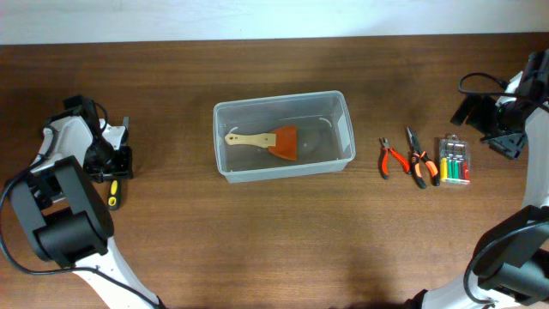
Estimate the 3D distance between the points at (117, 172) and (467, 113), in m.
0.727
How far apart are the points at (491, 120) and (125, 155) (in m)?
0.743
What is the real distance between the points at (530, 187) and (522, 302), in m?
0.147
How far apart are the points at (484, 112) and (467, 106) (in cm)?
3.1
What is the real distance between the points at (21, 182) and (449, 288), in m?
0.642
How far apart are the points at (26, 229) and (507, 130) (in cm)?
75.7
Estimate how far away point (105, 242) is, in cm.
54.9
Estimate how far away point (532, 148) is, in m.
0.537
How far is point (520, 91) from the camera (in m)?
0.592
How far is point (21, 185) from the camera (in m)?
0.509
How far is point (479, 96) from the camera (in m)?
0.747
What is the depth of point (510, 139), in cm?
71.9
